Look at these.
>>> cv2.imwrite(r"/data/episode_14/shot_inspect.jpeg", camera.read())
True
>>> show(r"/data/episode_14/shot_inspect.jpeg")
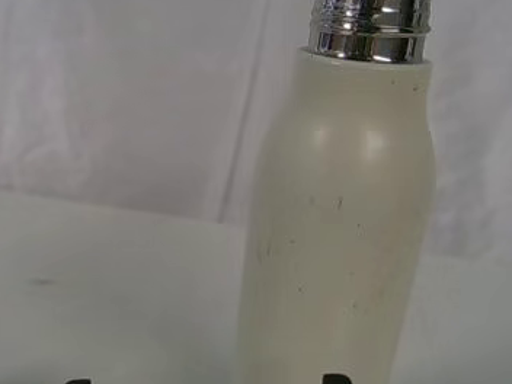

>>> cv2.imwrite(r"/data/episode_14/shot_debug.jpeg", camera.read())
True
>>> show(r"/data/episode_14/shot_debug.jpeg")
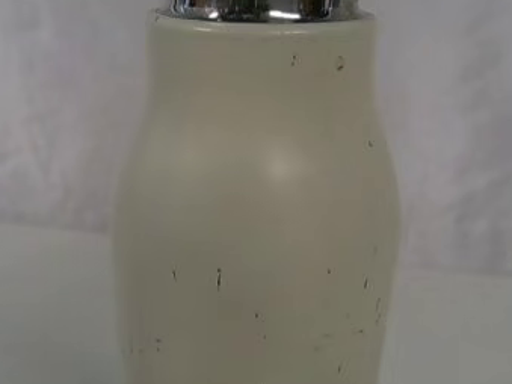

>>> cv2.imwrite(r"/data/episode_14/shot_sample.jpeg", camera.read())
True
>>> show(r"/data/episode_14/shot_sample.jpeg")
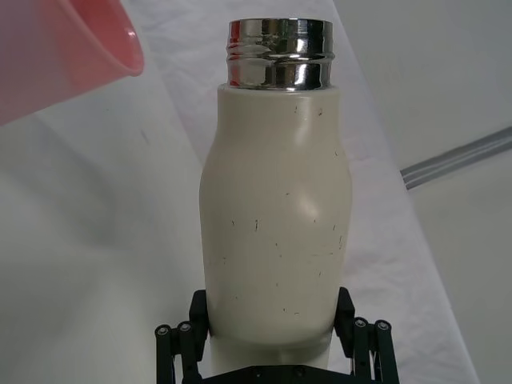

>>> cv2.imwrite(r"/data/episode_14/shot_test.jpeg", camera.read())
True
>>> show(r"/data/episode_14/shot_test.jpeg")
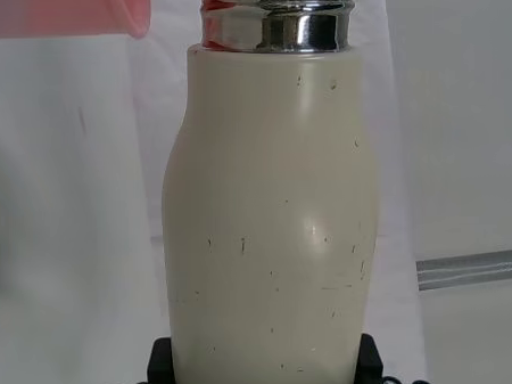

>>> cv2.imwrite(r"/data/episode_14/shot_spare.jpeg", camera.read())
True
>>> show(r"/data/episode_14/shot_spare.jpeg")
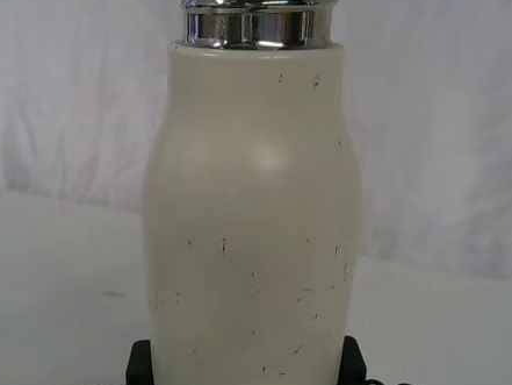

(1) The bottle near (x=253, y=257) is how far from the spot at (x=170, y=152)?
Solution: 1.3 inches
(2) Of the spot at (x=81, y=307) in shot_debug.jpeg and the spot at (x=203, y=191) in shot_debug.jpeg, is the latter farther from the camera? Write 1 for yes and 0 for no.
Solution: 0
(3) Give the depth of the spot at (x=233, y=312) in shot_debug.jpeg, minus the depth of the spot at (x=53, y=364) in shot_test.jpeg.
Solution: -4.3 inches
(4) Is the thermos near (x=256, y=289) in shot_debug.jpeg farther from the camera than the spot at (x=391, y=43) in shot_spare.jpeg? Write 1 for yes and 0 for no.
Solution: 0
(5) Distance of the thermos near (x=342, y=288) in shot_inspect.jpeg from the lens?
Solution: 8.0 inches
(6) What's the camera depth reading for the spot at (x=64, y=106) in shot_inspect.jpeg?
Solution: 24.4 inches
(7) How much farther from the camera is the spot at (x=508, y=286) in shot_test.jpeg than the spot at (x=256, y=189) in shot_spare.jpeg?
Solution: 25.2 inches
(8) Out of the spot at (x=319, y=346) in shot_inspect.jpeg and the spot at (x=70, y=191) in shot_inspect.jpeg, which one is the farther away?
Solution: The spot at (x=70, y=191) in shot_inspect.jpeg
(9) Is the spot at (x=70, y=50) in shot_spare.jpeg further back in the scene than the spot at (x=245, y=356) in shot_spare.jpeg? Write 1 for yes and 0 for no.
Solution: 1
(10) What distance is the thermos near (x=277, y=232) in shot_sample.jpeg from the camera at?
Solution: 4.5 inches
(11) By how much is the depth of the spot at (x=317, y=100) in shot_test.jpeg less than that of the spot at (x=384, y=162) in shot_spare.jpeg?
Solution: 16.7 inches
